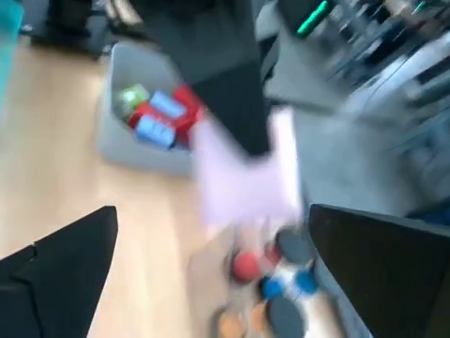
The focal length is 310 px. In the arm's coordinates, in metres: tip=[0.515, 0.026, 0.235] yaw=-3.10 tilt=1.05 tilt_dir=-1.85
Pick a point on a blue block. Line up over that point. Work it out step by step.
Blue block: at (163, 102)
Where the gripper would land: (74, 317)
Offset right in the picture ≈ 0.052 m
Offset up in the picture ≈ 0.261 m
Picture right, in the arm's axes = (cos(yaw), sin(yaw)) = (cos(-3.10), sin(-3.10)) = (-0.999, -0.042)
Picture up, in the arm's axes = (-sin(yaw), cos(yaw)) = (0.042, -0.999)
Move = offset right × picture right + offset up × picture up = 0.052 × (-0.999, -0.042) + 0.261 × (0.042, -0.999) = (-0.041, -0.263) m
Goal = tip + move = (0.515, 0.026) + (-0.041, -0.263) = (0.474, -0.237) m
Length of the move = √((-0.041)² + (-0.263)²) = 0.266 m
Already lined up (within 0.02 m)? 0.266 ≥ 0.02, so no
